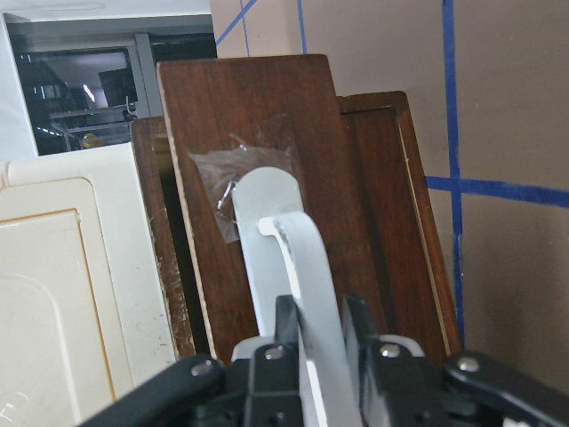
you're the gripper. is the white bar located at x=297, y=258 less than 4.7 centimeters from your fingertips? Yes.
